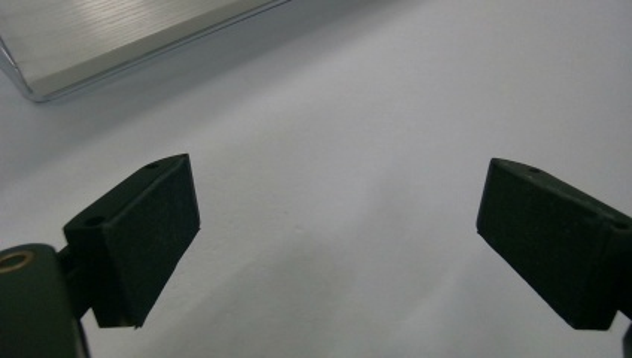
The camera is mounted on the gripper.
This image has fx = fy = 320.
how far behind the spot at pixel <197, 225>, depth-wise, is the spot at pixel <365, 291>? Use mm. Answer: 35
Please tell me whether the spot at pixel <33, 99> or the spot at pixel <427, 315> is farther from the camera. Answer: spot at pixel <33, 99>
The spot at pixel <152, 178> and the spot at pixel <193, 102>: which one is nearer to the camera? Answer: spot at pixel <152, 178>
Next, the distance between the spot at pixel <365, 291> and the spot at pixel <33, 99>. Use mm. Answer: 196
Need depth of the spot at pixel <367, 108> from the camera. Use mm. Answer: 187
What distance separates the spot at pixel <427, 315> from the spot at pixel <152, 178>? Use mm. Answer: 112
